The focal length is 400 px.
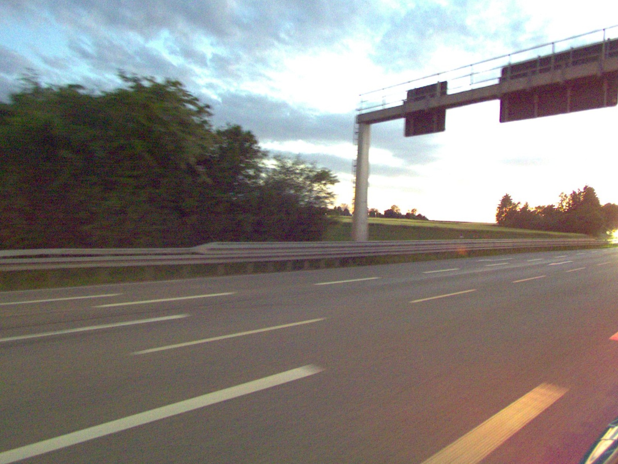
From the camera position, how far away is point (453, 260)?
22.4 metres

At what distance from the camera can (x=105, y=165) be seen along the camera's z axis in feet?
50.7

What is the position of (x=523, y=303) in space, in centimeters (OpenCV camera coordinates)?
(463, 149, 865)

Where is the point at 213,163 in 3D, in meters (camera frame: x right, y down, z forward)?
(-4.39, -3.03, 18.03)

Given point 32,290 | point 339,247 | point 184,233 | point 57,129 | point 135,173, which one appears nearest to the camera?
point 32,290

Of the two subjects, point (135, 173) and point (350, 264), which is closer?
point (135, 173)

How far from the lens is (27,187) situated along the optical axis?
44.8 ft

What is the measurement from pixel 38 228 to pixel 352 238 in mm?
13947

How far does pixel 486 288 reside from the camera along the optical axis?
10.9 metres

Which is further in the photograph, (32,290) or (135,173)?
(135,173)

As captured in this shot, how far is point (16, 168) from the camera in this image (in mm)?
13506

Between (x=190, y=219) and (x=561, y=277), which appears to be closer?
(x=561, y=277)

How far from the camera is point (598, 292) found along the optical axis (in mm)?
10488

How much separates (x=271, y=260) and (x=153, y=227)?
507 cm

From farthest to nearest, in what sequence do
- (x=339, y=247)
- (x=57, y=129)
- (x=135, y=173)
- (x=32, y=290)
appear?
(x=339, y=247) > (x=135, y=173) > (x=57, y=129) > (x=32, y=290)

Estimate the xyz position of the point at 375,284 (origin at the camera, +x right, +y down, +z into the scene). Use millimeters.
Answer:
(1945, 1486, 11665)

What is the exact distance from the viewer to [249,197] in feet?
63.3

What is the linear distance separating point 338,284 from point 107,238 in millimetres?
9655

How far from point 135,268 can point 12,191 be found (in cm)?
466

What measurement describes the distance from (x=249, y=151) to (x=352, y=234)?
702 centimetres

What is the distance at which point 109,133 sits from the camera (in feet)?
50.5

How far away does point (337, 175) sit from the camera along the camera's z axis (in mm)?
22417

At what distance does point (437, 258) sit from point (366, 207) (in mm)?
6692
